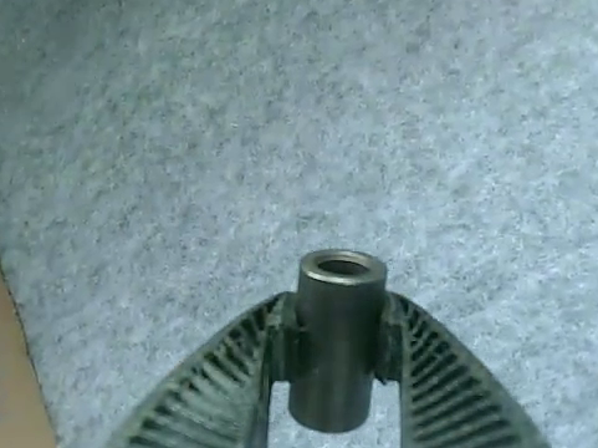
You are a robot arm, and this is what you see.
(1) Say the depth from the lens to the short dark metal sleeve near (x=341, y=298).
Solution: Roughly 0.112m.
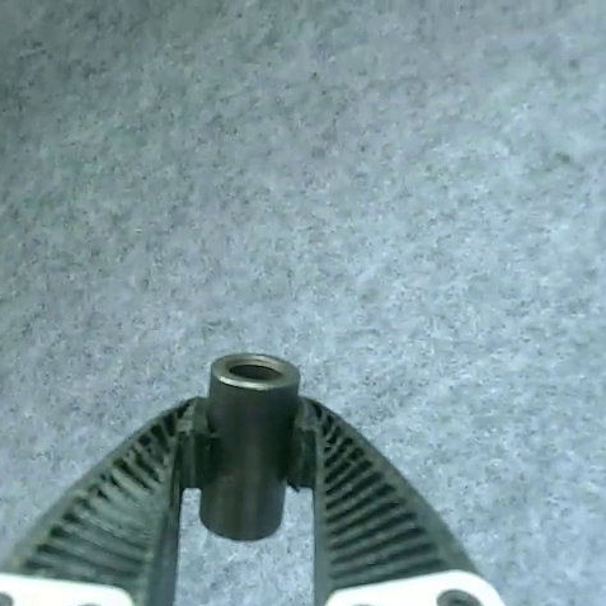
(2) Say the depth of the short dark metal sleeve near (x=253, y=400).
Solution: Roughly 0.112m.
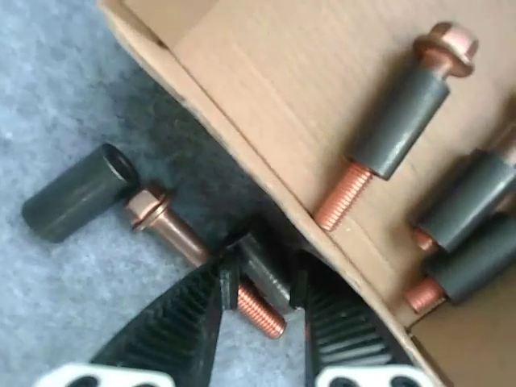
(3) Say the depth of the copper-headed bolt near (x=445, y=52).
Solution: Roughly 0.108m.
